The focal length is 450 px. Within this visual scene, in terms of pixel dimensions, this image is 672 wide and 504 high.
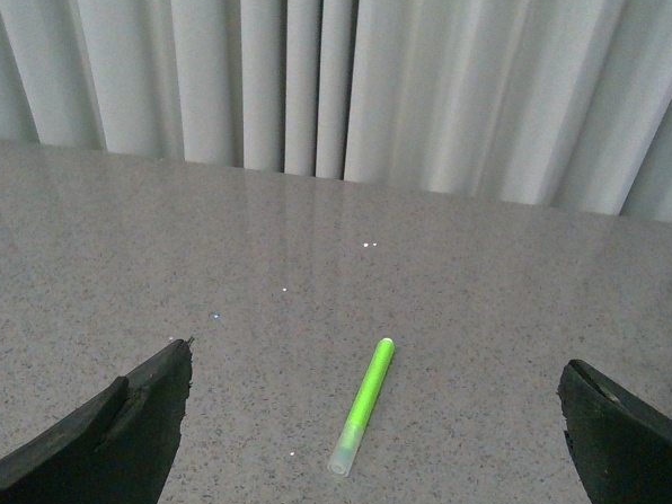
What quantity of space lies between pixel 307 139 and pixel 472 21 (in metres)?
0.28

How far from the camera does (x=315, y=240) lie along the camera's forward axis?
564 mm

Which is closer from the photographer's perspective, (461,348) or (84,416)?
(84,416)

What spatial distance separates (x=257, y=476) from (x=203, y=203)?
428 millimetres

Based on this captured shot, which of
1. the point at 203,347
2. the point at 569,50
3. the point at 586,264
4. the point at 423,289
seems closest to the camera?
the point at 203,347

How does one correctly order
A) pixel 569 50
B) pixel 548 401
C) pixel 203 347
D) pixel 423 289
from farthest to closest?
pixel 569 50, pixel 423 289, pixel 203 347, pixel 548 401

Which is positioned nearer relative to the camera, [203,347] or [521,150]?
[203,347]

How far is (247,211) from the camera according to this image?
2.040 feet

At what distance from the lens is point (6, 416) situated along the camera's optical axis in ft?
1.06

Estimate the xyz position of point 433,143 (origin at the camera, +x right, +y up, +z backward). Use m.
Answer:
(0.150, 0.166, -0.696)

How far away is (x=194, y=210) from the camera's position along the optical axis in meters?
0.61

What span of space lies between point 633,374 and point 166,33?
73.4 cm

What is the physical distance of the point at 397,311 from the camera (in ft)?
1.48

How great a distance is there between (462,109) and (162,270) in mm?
463

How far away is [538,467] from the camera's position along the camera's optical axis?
31.0cm

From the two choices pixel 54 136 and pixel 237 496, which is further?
pixel 54 136

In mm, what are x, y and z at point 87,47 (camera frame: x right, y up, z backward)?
(-388, 318, -701)

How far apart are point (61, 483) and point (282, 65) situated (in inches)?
26.95

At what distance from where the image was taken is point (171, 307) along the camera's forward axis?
43.9 centimetres

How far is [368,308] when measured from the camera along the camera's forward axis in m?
0.45

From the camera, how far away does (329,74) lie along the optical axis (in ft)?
2.13

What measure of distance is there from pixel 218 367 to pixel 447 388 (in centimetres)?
19.2

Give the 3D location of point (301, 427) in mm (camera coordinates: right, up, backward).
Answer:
(-26, -130, -329)
